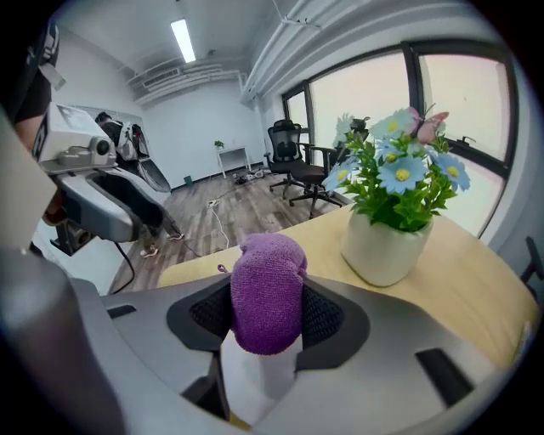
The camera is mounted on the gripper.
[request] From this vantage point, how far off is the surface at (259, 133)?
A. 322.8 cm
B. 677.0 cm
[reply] A.
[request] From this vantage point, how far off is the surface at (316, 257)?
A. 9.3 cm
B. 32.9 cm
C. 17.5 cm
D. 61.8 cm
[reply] C.
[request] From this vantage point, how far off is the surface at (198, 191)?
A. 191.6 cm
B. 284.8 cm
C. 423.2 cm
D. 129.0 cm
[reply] B.
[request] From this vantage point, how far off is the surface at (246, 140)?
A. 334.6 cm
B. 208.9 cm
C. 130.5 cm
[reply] A.
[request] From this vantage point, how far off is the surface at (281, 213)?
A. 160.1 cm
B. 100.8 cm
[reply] A.
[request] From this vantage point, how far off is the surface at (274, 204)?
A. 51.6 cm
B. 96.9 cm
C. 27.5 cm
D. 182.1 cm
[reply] D.
